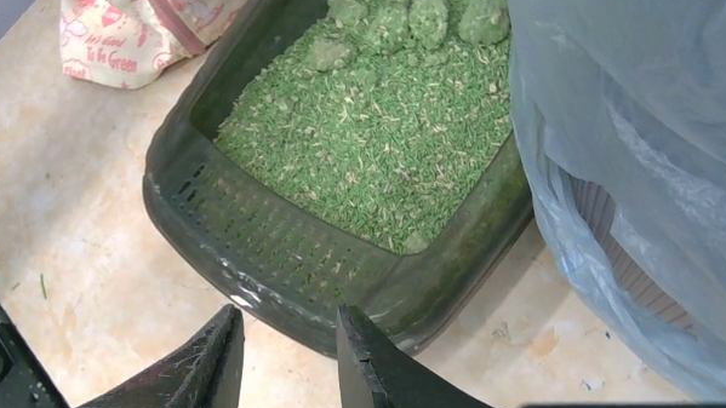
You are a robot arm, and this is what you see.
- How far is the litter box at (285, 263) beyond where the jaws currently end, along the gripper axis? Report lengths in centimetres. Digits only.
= 12.2
